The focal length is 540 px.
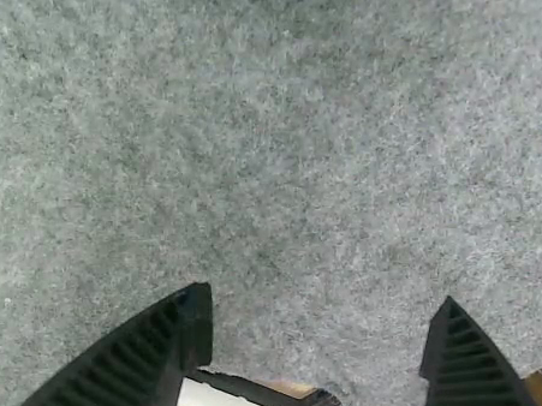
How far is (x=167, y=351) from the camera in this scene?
10.7 cm

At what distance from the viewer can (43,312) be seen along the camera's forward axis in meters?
0.199

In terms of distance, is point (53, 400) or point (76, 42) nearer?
point (53, 400)

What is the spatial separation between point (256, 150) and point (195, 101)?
2.6 centimetres

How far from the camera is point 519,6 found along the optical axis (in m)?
0.174

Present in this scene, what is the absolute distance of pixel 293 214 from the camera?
191 mm

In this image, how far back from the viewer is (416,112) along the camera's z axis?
18.2 cm

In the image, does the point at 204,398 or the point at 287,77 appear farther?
the point at 204,398

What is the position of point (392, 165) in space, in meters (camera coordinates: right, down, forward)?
(0.041, -0.013, 0.187)

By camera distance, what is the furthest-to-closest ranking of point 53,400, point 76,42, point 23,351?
point 23,351 → point 76,42 → point 53,400

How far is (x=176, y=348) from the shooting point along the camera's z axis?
111 mm

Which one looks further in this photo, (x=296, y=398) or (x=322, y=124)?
(x=296, y=398)

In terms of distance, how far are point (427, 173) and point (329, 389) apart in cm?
9.3

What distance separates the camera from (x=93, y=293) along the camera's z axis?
7.76 inches

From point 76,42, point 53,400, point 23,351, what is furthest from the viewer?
point 23,351

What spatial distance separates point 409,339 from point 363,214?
54mm

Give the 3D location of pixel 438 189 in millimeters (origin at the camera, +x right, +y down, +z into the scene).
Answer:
(58, -5, 191)

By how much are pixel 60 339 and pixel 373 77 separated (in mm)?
148

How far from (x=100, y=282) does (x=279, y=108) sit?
9.1 centimetres

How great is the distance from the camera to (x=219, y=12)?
6.68 inches

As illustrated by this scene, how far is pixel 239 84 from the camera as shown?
176 mm

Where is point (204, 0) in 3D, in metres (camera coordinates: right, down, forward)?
(-0.020, -0.063, 0.168)

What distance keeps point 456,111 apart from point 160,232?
0.109 m
